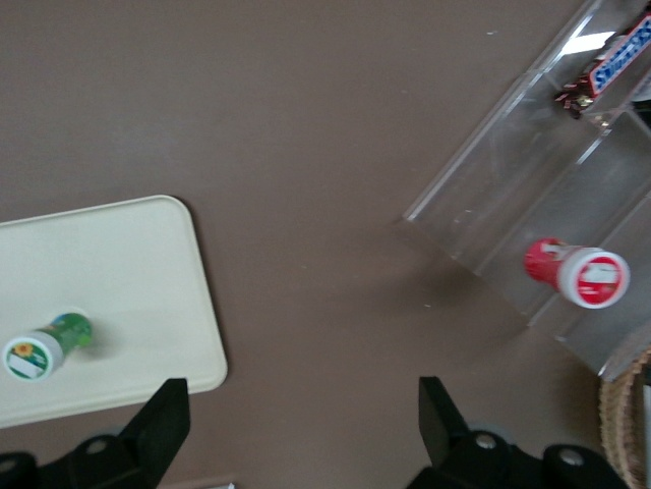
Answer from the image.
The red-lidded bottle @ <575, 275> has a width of 51mm.
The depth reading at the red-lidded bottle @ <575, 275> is 349mm.
